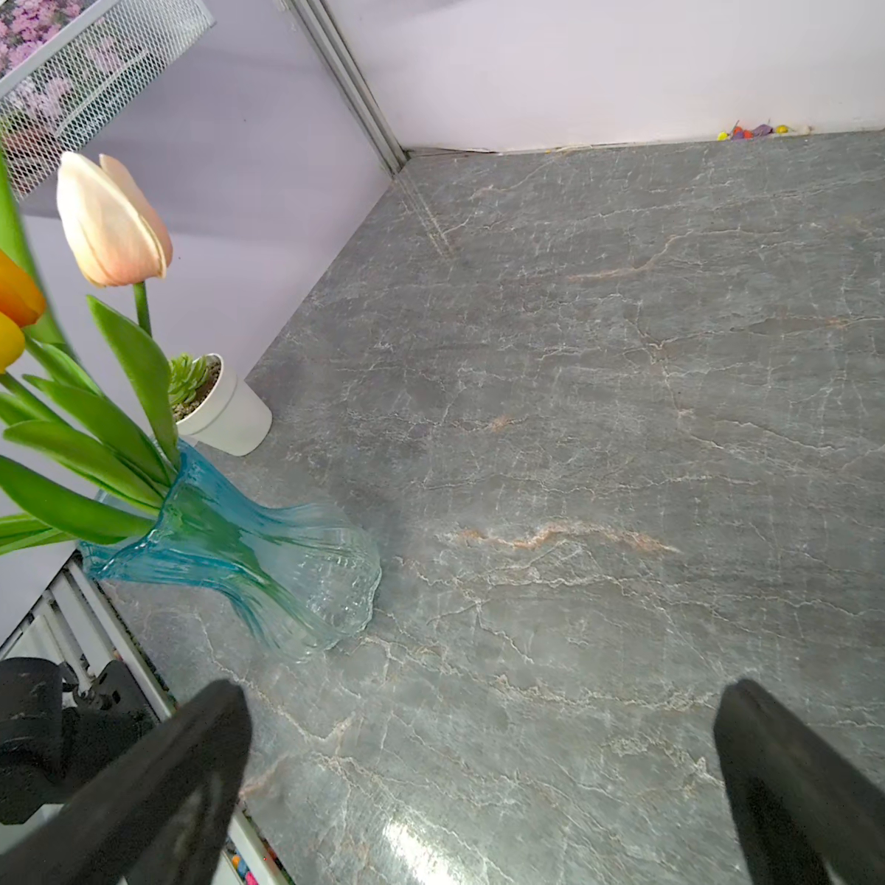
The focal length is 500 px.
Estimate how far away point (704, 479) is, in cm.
35.1
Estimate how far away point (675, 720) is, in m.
0.289
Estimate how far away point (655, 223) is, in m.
0.498
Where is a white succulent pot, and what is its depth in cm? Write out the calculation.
Location: (224, 414)
Edges: (205, 399), (262, 442)
Apparent size = sqrt((262 - 205)^2 + (442 - 399)^2) = 71 px
Actual size: about 7.9 cm
Distance from the camera = focal length * actual size / apparent size = 500 * 7.9 / 71 = 55.6 cm
